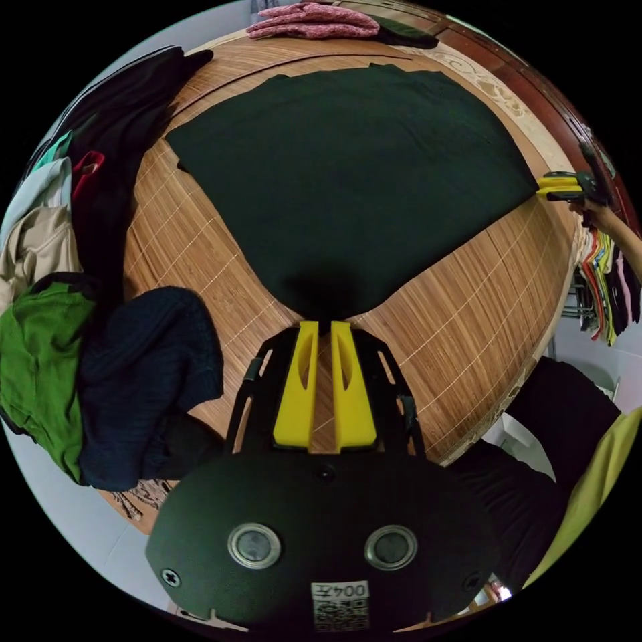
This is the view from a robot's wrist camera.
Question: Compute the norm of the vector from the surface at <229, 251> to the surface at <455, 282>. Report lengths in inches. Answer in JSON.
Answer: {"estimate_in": 10.0}

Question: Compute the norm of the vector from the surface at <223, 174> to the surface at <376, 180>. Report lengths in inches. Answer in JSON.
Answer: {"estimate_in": 7.1}

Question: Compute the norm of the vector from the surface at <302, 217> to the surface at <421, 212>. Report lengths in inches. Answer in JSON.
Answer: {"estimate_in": 5.2}

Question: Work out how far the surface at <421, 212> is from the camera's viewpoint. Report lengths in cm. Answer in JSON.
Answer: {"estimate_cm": 17.2}

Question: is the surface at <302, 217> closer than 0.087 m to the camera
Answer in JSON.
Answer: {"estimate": false}

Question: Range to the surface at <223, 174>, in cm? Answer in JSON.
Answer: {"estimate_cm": 16.5}

